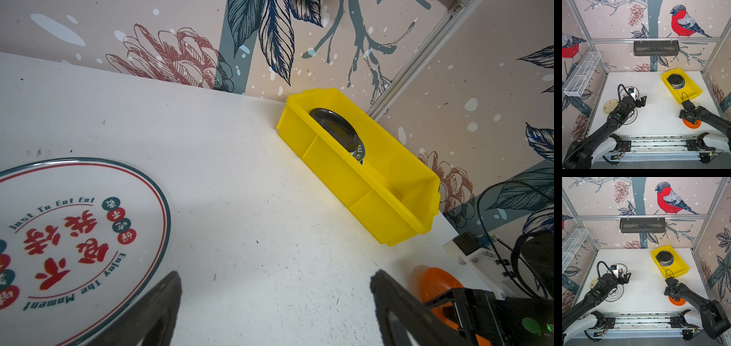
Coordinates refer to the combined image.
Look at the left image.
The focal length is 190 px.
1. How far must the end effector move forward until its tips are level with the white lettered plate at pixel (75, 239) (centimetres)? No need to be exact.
10
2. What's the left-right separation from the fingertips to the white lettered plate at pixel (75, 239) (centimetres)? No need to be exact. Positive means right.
-22
